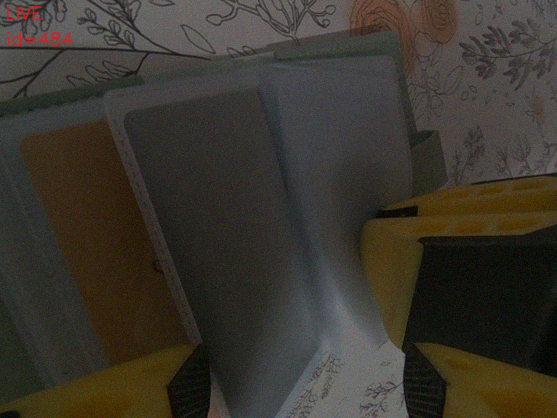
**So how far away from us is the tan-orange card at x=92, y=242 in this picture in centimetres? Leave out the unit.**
10.0

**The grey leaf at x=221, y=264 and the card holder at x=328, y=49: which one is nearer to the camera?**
grey leaf

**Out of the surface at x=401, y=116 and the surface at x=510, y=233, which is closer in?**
surface at x=510, y=233

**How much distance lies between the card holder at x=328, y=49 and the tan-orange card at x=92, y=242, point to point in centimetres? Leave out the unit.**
10.2

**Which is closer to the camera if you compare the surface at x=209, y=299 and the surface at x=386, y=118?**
surface at x=209, y=299

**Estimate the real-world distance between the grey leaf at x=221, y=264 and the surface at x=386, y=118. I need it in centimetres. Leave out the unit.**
8.8

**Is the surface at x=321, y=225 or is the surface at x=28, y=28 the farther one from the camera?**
surface at x=321, y=225

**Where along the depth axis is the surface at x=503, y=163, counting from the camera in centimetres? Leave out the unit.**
22.1

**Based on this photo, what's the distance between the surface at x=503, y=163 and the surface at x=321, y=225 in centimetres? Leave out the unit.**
14.0

